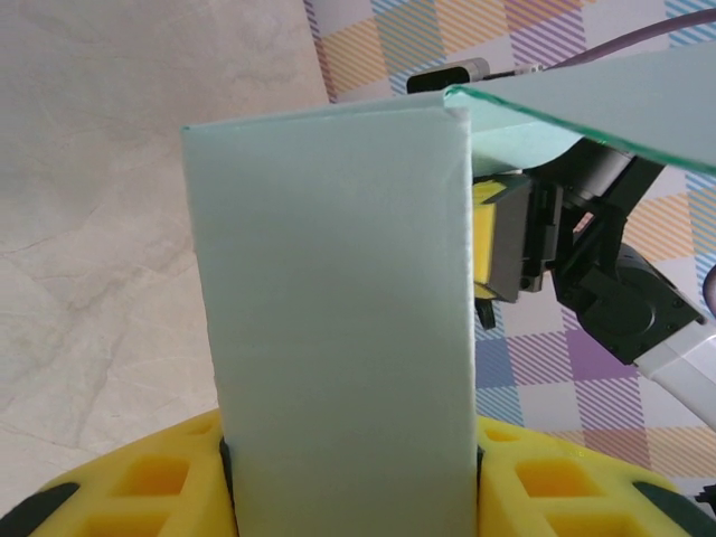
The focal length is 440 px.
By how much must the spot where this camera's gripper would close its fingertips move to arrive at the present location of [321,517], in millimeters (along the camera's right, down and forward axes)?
(-6, 6, -20)

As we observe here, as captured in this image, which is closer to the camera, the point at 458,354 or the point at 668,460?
the point at 458,354

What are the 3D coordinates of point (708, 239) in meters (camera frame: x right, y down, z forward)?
(0.478, -0.040, 0.582)

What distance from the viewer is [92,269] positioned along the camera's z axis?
0.818ft

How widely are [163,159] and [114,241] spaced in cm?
7.9

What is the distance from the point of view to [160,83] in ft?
1.064

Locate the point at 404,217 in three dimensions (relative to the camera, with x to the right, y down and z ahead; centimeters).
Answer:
(0.8, -0.8, 6.3)

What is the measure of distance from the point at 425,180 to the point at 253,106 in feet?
1.371

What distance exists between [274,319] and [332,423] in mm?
19

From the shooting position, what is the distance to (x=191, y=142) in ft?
0.210

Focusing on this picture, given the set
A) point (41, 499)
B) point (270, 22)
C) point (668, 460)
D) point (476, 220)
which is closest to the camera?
point (41, 499)

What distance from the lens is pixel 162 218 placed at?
0.997ft

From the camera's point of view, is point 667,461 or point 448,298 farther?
point 667,461

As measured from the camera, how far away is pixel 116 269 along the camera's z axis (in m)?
0.264

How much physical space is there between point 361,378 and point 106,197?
0.257 meters

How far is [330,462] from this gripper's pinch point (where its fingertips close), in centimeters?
2.3

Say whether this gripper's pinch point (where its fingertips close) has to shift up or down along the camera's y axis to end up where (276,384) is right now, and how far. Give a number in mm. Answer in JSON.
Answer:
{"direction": "up", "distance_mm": 17}

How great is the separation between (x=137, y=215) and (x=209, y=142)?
25.1 cm

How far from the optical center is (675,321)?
0.288m

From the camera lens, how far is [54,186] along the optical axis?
0.777 ft

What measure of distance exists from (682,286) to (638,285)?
42.3cm

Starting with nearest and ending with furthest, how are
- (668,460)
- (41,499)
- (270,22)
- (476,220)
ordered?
(41,499), (476,220), (270,22), (668,460)

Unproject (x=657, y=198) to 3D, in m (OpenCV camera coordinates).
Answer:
(0.413, -0.097, 0.588)

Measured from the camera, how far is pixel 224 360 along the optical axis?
69 mm

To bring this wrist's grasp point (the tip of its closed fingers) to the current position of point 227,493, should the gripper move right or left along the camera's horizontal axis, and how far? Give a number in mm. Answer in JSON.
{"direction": "left", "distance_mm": 20}

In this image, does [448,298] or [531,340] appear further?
[531,340]

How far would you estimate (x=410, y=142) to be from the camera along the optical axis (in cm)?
6.1
